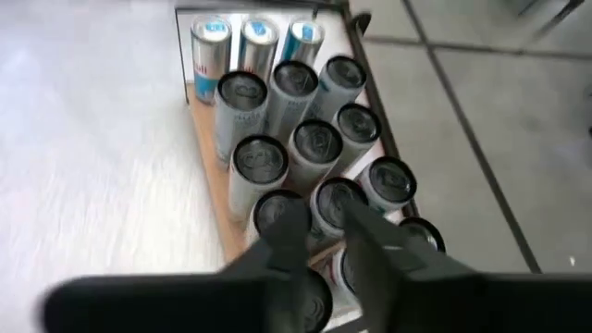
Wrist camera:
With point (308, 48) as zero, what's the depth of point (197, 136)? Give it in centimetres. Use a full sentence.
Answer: Taking point (308, 48) as the reference, point (197, 136) is farther away by 8.6 centimeters.
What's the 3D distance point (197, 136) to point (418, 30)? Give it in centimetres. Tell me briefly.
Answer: The straight-line distance between point (197, 136) and point (418, 30) is 221.3 centimeters.
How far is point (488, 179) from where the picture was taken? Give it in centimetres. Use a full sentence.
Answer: The distance from the camera to point (488, 179) comes out to 166.5 centimeters.
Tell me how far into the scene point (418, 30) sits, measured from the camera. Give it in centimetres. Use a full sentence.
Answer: From the viewpoint of this photo, point (418, 30) is 219.2 centimeters away.
